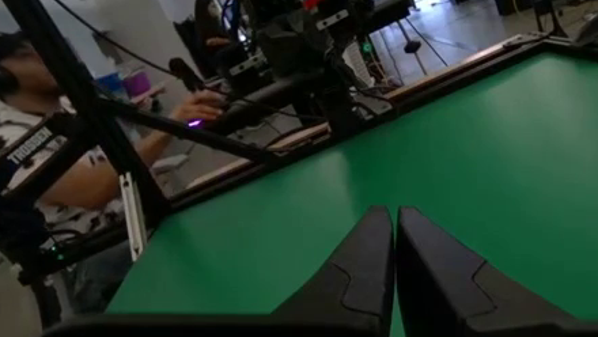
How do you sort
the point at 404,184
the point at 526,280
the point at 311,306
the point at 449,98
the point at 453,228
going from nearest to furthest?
the point at 311,306, the point at 526,280, the point at 453,228, the point at 404,184, the point at 449,98

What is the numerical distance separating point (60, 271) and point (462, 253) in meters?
0.946

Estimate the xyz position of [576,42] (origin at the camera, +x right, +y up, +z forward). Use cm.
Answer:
(41.6, 18.8, 60.3)

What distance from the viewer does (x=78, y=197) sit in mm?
928

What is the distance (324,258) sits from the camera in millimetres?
449

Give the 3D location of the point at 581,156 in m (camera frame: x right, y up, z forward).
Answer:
(0.269, 0.010, 0.390)

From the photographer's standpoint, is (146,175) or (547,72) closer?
(547,72)

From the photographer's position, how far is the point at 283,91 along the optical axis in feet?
2.403

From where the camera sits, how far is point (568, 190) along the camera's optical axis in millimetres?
355

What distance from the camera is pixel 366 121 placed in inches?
29.10

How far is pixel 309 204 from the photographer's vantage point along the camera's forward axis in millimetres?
585

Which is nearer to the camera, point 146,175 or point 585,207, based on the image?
point 585,207

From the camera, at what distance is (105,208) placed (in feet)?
3.087

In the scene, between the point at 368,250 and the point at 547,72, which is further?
the point at 547,72

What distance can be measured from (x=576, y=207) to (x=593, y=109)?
0.188 m

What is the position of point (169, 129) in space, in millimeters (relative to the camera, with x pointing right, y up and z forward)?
(-222, 68, 789)

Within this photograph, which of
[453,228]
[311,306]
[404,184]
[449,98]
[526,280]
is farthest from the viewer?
[449,98]

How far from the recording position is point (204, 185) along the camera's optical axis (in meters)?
0.842

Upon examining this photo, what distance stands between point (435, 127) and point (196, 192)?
44.9cm

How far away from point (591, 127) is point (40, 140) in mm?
958

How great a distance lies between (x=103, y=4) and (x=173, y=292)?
4.845 m

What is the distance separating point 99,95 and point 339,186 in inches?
17.10

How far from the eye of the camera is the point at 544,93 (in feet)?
1.799
